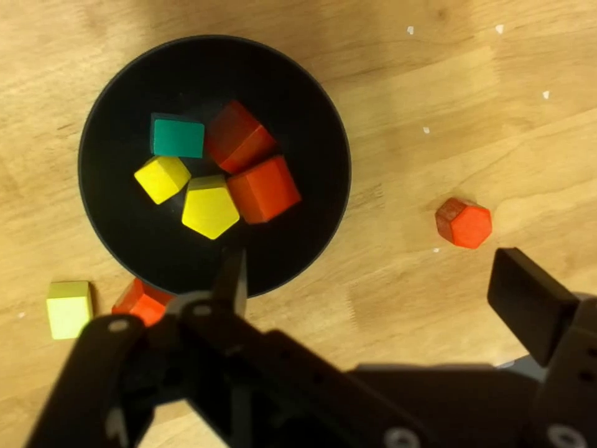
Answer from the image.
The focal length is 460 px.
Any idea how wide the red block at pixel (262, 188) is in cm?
4.5 cm
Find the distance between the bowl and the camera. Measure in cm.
31.3 cm
